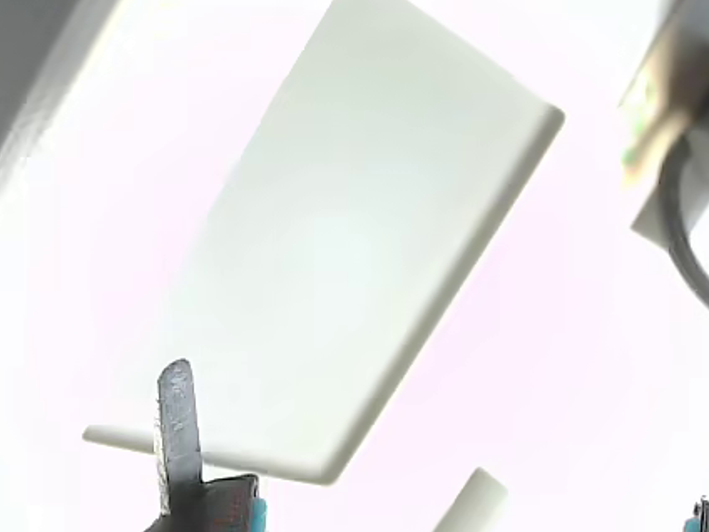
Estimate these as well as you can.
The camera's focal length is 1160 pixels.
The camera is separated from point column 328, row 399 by 25.0 centimetres.
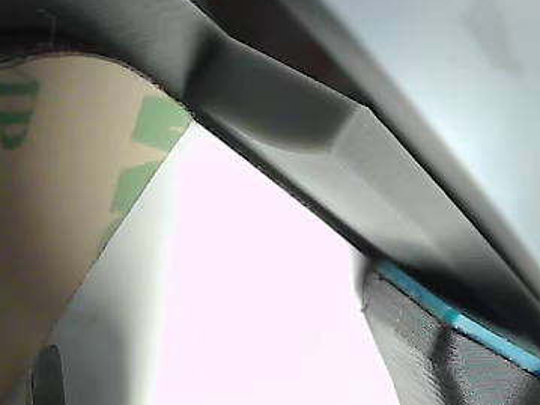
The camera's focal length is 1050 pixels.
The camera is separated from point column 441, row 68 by 32.1 centimetres.
